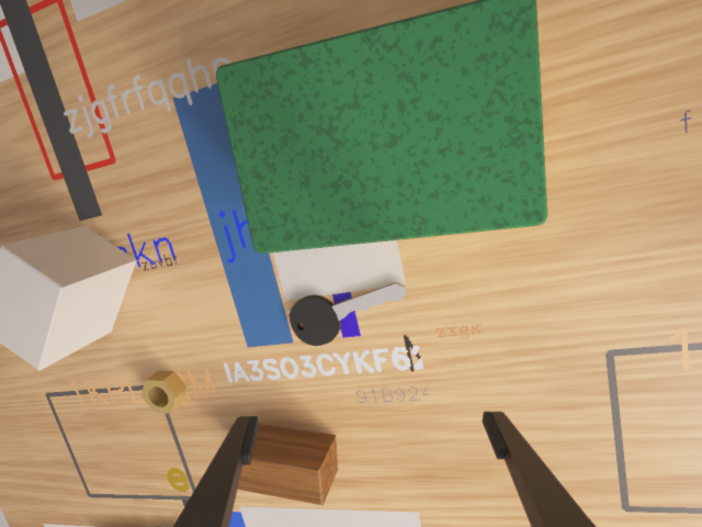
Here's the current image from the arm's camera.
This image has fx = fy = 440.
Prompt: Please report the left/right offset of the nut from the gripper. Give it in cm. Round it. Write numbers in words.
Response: Eleven centimetres left.

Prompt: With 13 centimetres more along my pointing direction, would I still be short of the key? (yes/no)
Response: No.

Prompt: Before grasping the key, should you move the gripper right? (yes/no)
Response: No.

